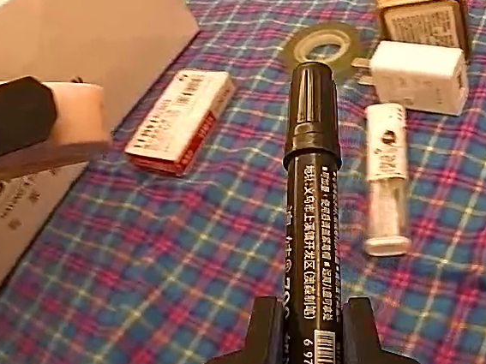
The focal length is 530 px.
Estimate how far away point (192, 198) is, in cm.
27.0
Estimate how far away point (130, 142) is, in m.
0.294
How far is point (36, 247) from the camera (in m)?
0.290
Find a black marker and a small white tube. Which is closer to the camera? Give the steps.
Black marker: pixel (310, 247), depth ~ 12.6 cm
Small white tube: pixel (387, 179), depth ~ 23.4 cm
Depths: 12.6 < 23.4
Closer to the camera: black marker
